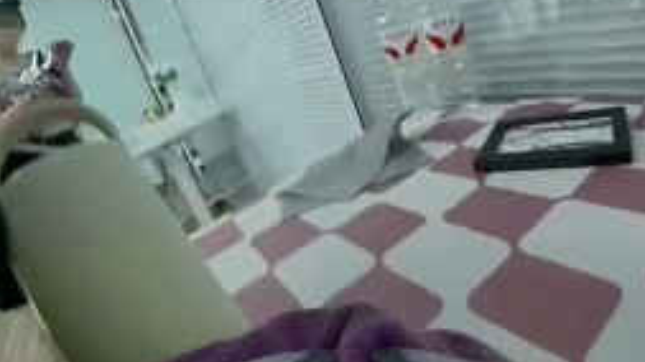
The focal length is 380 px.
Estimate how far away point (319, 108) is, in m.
1.07
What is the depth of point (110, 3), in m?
2.86
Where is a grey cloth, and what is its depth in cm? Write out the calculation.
Pixel: (378, 159)
Edges: (282, 204), (409, 141)
Apparent size = √((409 − 282)² + (204 − 141)²) = 142 px
Actual size ≈ 19.6 cm
Depth = focal length × actual size / apparent size = 380 × 19.6 / 142 = 52.5 cm
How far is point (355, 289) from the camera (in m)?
0.29
